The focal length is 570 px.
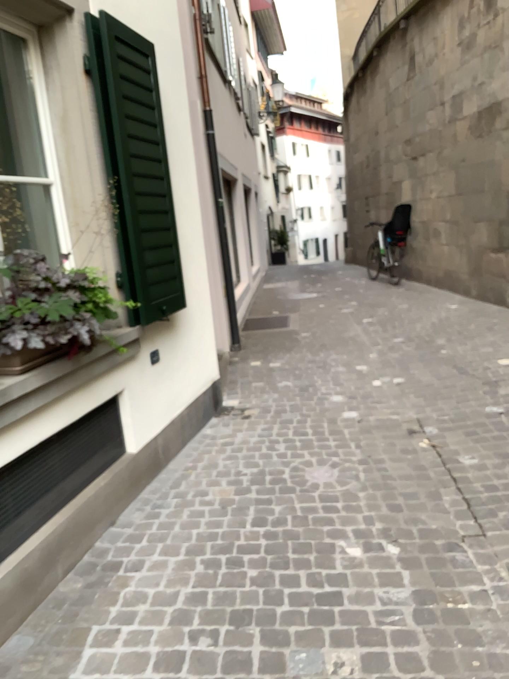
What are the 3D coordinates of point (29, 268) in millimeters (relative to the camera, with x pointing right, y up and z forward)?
(-892, 274, 2254)

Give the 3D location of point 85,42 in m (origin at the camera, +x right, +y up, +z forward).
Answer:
(-0.82, 1.41, 2.74)

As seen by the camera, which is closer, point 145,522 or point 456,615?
point 456,615

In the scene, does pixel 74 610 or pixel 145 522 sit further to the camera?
pixel 145 522

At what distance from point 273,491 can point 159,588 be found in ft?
2.94

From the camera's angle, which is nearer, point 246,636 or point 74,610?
point 246,636

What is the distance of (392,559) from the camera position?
2.40m

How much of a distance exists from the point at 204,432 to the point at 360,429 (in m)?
1.05

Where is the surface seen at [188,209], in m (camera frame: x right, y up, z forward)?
(-0.46, 0.88, 3.92)

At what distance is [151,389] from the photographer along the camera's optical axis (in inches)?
130

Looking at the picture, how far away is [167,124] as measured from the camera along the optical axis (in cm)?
369

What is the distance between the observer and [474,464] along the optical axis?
3180mm

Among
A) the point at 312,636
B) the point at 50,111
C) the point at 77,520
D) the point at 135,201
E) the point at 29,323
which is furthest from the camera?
the point at 135,201

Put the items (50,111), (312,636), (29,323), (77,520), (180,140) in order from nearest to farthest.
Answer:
(312,636), (29,323), (77,520), (50,111), (180,140)

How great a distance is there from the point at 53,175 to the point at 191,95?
1765 millimetres

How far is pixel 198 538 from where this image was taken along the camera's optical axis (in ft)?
8.57

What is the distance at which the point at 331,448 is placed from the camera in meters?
3.52

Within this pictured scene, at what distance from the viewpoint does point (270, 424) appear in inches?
156

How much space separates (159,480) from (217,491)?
0.37m

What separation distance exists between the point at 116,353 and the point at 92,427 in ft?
1.23

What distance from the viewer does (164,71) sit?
3.70 meters

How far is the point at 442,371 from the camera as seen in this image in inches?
191

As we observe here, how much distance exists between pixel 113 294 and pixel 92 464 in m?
0.84
